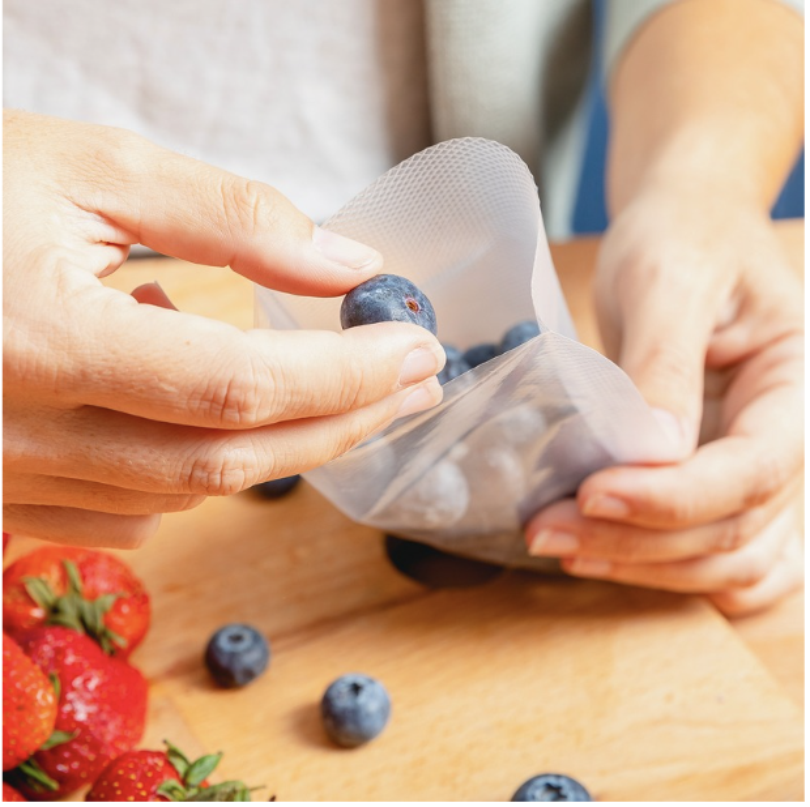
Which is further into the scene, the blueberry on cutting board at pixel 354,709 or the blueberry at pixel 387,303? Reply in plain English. the blueberry on cutting board
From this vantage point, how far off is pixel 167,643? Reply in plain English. It's 13.5 inches away.
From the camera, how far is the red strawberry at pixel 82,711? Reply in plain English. Maybe 12.2 inches.
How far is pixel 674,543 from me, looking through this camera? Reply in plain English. Looks like 13.8 inches.
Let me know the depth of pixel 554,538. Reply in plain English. About 13.8 inches from the camera.
